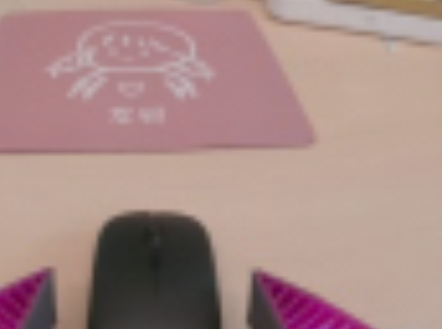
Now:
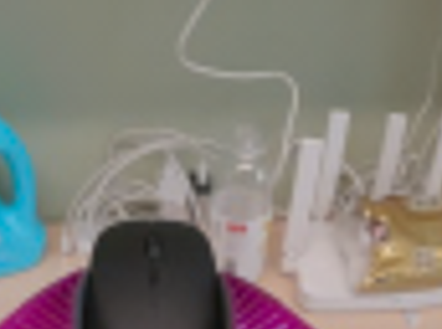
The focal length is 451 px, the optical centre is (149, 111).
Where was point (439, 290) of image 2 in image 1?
[416, 18]
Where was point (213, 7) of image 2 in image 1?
out of view
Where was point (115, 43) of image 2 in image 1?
out of view
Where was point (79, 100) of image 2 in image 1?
out of view
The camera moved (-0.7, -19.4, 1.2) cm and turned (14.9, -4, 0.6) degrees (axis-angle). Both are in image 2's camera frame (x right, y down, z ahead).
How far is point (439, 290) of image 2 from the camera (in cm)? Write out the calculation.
Match in image 1: (416, 18)
Lens distortion: too large to triangulate
Estimated depth ≈ 39.2 cm
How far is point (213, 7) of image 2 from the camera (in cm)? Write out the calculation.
Match in image 1: out of view, so can't triangulate
Estimated depth ≈ 49.4 cm
